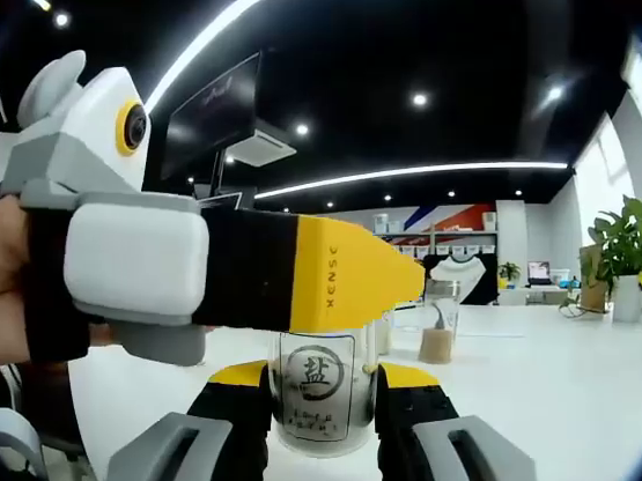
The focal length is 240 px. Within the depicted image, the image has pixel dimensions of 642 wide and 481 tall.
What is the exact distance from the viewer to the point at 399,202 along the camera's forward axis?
560.3 cm

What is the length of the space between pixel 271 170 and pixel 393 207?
2.972 meters

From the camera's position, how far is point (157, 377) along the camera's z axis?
0.618ft

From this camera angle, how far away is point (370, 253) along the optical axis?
61 millimetres

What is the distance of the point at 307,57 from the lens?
1.963 metres

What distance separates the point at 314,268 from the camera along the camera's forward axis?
53 mm

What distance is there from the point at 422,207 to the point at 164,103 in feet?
17.692

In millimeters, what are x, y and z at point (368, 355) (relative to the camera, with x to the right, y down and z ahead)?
(17, 41, 79)

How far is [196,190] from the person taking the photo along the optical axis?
6.534 ft

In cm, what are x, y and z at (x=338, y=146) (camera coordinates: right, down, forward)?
(28.1, -155.8, 380.3)

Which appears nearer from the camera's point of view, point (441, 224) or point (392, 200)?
point (441, 224)

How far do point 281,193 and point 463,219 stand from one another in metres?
4.140

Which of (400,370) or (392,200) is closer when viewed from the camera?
(400,370)

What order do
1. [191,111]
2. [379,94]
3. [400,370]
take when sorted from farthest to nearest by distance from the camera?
[379,94]
[191,111]
[400,370]

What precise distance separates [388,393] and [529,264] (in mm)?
3465

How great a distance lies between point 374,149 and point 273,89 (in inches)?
78.42

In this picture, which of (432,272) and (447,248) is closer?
(432,272)

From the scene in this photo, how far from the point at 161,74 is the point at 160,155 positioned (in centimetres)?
222.1

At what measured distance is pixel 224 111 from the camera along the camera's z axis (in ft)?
2.257

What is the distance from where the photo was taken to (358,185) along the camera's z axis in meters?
5.422

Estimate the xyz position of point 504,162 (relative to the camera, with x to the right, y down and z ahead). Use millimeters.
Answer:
(2808, -1250, 2817)

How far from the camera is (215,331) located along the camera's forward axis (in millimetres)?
411

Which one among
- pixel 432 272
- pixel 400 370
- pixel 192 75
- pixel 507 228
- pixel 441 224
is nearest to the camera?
pixel 400 370
